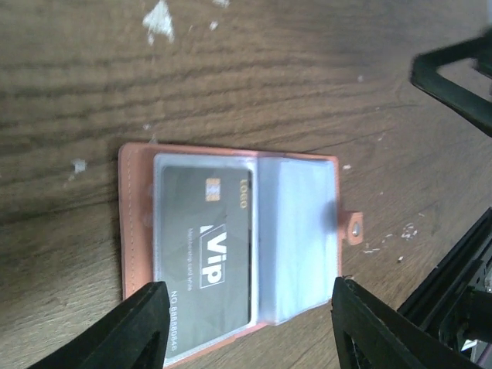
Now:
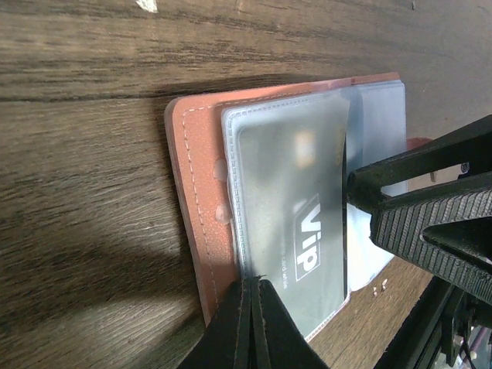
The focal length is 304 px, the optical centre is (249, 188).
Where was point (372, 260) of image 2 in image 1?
[326, 277]
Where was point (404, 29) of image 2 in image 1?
[351, 99]
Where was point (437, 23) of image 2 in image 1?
[390, 84]
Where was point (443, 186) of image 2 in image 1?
moved
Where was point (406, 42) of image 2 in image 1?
[355, 108]
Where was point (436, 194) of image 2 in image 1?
moved
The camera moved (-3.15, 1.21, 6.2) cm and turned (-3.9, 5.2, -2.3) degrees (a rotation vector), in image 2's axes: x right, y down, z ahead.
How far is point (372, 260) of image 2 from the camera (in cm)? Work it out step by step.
Match in image 1: (326, 277)
Lens distortion: small
Corrected for the turn = (326, 277) rotated by (3.9, -5.2, 2.3) degrees = (293, 256)
Shift in x = 293 - 372 = -79 px
Pixels from centre = 293 - 249 = 44 px
Depth = (focal length * move right - pixels from centre * move ahead) / shift = (304 * (-3.15) - 44 * 6.2) / (-79) = (-957.6 - 272.8) / (-79) = -1230.4 / (-79) = 15.6 cm
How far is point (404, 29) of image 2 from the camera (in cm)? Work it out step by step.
Match in image 1: (351, 99)
Lens distortion: small
Corrected for the turn = (351, 99) rotated by (3.9, -5.2, 2.3) degrees = (327, 82)
Shift in x = 327 - 404 = -77 px
Pixels from centre = 327 - 249 = 78 px
Depth = (focal length * move right - pixels from centre * move ahead) / shift = (304 * (-3.15) - 78 * 6.2) / (-77) = (-957.6 - 483.6) / (-77) = -1441.2 / (-77) = 18.7 cm
